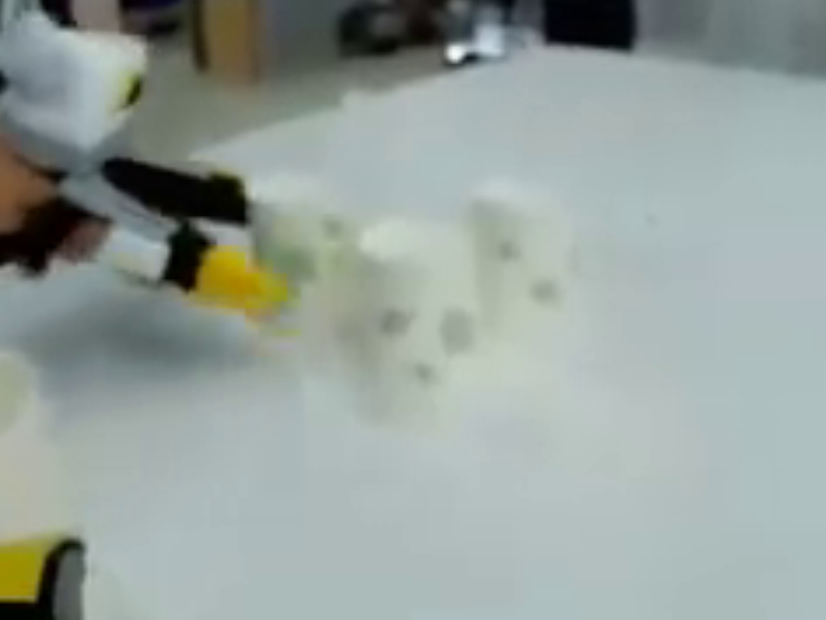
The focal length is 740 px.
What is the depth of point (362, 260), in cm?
31.5
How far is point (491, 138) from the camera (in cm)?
76.5
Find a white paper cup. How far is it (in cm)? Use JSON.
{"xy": [519, 232], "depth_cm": 35.7}
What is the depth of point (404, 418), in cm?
33.4
